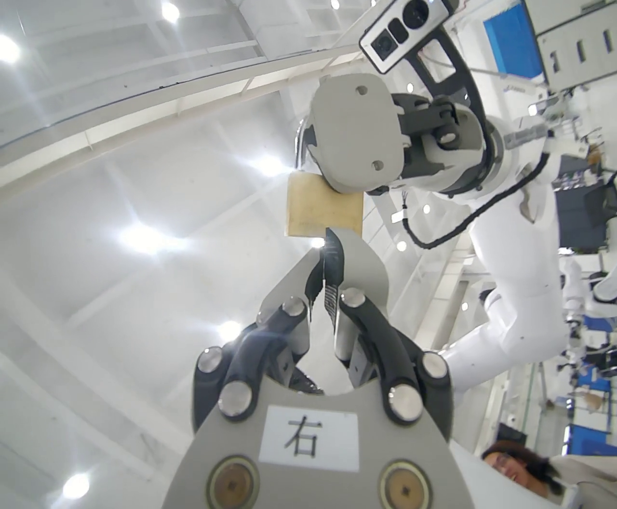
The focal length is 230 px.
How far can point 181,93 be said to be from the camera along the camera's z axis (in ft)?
11.296

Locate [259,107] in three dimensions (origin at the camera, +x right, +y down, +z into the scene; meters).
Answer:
(-1.147, -2.639, 4.472)

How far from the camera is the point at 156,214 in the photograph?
3.563 m

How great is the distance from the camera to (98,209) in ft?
10.320

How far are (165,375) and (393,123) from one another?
183.04 inches

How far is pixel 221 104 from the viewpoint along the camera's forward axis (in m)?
3.949

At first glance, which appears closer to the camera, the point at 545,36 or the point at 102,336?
the point at 545,36

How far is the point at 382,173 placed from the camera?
0.193m

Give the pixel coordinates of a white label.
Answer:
(309,436)

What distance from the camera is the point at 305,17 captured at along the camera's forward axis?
180.08 inches

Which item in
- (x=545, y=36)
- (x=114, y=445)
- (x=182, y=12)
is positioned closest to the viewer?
(x=545, y=36)

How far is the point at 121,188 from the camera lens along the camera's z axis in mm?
3322

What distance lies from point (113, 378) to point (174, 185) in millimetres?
3081

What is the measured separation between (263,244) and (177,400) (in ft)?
9.771

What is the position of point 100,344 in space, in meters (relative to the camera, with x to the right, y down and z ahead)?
(-3.147, 1.502, 3.004)

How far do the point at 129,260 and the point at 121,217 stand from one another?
2.164ft

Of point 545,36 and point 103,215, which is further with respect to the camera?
point 103,215

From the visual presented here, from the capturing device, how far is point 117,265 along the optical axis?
10.629 ft
